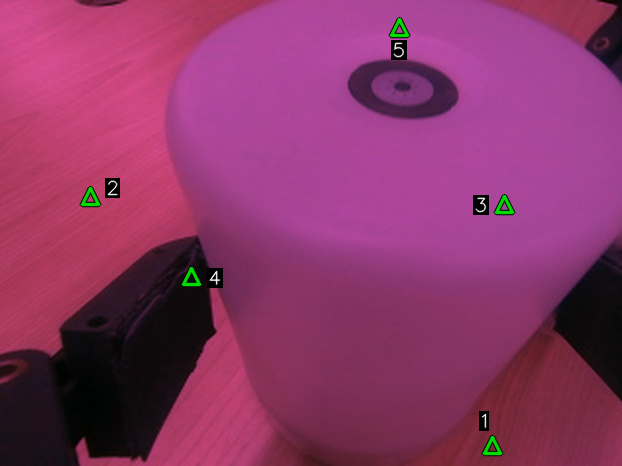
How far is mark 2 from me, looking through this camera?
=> The z-distance from the camera to mark 2 is 0.223 m.
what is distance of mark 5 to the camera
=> The scene depth at mark 5 is 0.079 m.
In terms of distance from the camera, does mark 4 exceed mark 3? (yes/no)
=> Yes
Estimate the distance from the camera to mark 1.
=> The depth of mark 1 is 0.146 m.
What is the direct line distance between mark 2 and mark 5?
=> The actual distance between mark 2 and mark 5 is close to 0.194 m.
